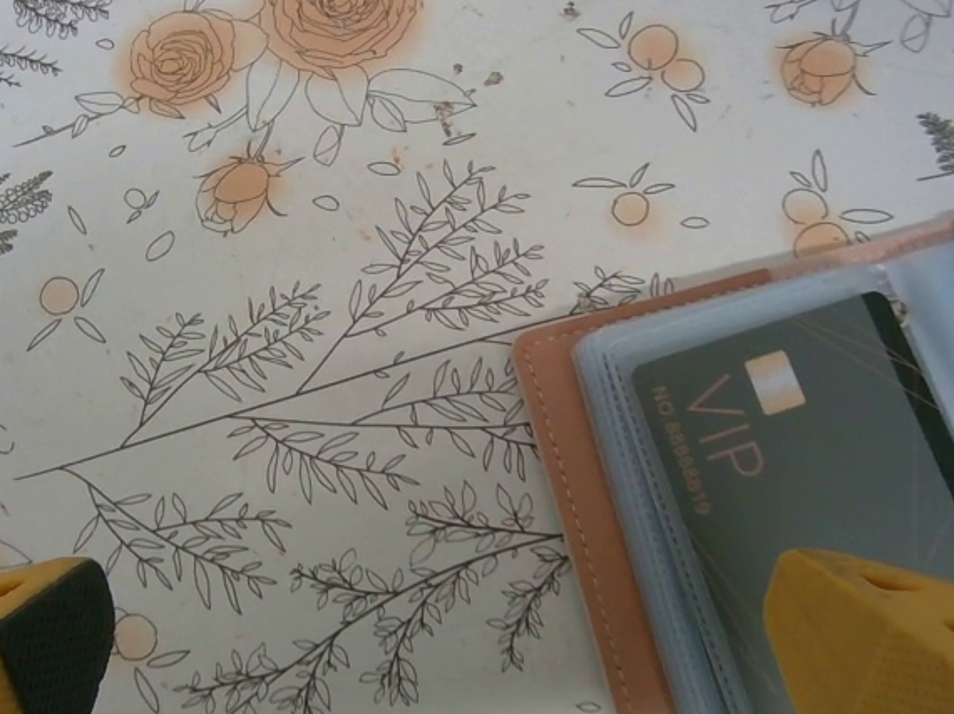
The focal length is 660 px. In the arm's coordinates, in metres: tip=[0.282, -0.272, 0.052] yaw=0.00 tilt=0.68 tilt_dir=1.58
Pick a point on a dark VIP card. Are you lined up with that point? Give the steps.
Dark VIP card: pixel (800, 433)
Going straight down, the gripper lands at: (441, 561)
Error right in the picture ~ 0.070 m
Error up in the picture ~ 0.023 m
Picture right, in the arm's axes = (cos(yaw), sin(yaw)) = (cos(0.00), sin(0.00)) = (1.000, 0.000)
Picture up, in the arm's axes = (-sin(yaw), cos(yaw)) = (0.000, 1.000)
Move = error right * picture right + error up * picture up = 0.070 * (1.000, 0.000) + 0.023 * (0.000, 1.000) = (0.070, 0.023) m
New position = tip + move = (0.282, -0.272) + (0.070, 0.023) = (0.352, -0.249) m
Distance to move = sqrt(0.070**2 + 0.023**2) = 0.074 m
Lined up (within 0.02 m)? 0.074 >= 0.02, so no
